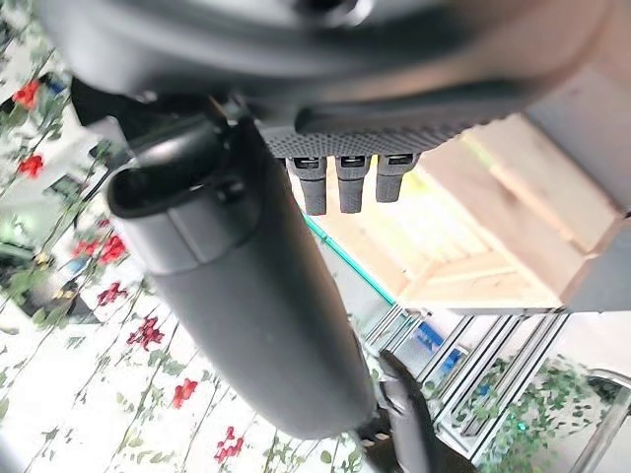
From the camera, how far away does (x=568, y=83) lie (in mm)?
303

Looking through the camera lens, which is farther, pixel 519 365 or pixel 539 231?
pixel 519 365

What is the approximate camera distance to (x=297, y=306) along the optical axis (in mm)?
68

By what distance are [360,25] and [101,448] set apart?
1.380 metres

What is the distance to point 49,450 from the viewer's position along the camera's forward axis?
950mm

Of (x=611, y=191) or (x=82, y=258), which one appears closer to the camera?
(x=611, y=191)

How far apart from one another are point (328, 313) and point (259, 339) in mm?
20

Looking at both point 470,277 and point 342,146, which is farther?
point 470,277

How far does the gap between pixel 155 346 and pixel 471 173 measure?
3.701 feet

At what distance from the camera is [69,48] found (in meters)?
0.044

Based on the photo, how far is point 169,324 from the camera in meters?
1.084

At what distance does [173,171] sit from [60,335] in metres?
1.327

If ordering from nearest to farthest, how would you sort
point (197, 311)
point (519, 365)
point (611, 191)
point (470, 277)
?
point (197, 311)
point (611, 191)
point (470, 277)
point (519, 365)

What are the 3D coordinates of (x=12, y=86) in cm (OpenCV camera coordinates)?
(-116.4, -60.9, 111.2)

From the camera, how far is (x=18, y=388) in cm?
96.4

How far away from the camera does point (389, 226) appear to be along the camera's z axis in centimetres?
73.0

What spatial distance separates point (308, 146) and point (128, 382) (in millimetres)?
1237

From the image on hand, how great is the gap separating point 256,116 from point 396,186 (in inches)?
4.64

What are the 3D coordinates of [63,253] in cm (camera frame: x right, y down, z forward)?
(-91.7, 3.1, 107.8)

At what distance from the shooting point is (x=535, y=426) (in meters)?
1.452

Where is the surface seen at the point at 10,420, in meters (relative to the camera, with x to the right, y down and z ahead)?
(-1.003, 0.576, 0.944)

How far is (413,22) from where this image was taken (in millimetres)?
41

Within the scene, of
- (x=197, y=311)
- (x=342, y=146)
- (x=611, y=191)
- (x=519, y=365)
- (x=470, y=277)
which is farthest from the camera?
(x=519, y=365)
